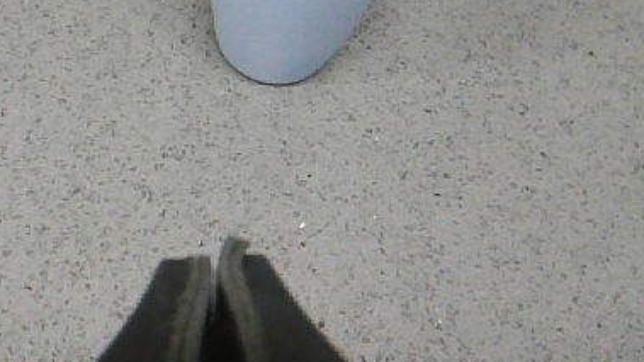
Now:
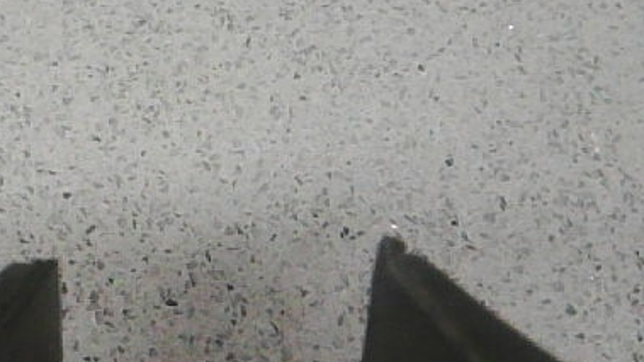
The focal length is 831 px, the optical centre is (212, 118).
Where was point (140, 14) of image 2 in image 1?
[75, 184]
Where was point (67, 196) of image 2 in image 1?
out of view
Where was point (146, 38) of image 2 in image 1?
[79, 204]
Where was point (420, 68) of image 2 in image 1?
[302, 244]
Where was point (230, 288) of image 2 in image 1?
out of view
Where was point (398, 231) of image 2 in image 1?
out of view
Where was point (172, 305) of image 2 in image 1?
out of view
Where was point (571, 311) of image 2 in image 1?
out of view
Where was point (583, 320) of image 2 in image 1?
out of view
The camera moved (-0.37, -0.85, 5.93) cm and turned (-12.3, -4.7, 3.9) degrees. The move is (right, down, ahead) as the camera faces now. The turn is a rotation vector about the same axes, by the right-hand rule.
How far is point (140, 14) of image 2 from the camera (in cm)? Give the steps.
Match in image 1: (75, 184)
Lens distortion: small
With the camera's turn undone = (75, 184) rotated by (12.3, 4.7, -3.9) degrees = (143, 12)
Disparity in x = 143 - 140 = 3 px, too small to triangulate
Estimated depth ≈ 28.1 cm
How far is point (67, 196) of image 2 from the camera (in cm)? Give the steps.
Match in image 1: out of view, so can't triangulate
Estimated depth ≈ 25.7 cm
